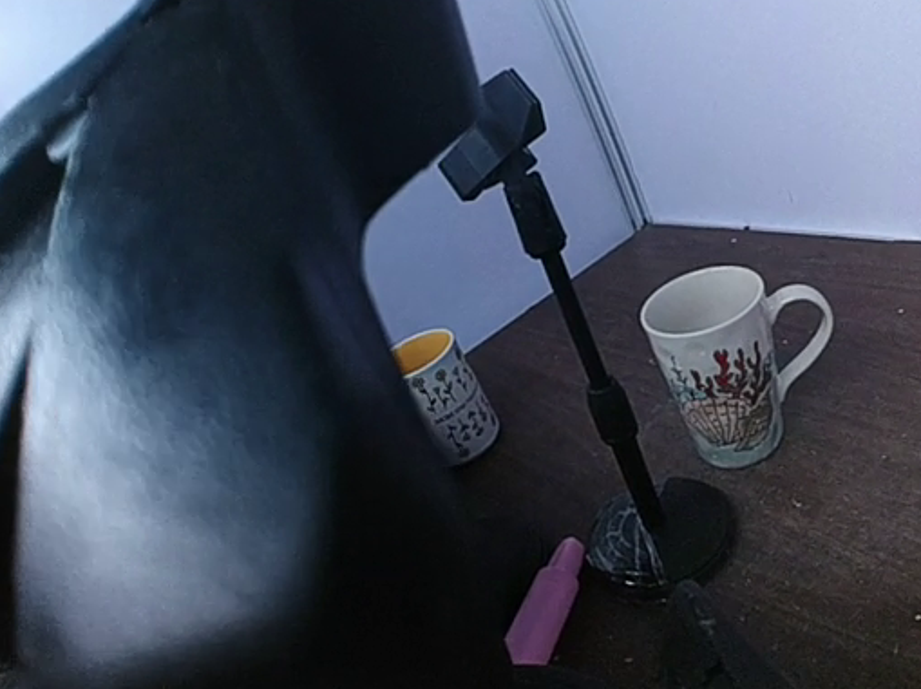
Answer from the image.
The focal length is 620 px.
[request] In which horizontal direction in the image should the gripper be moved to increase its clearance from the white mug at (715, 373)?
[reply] left
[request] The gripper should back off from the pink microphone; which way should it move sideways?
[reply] left
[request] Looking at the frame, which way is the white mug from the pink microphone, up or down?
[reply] up
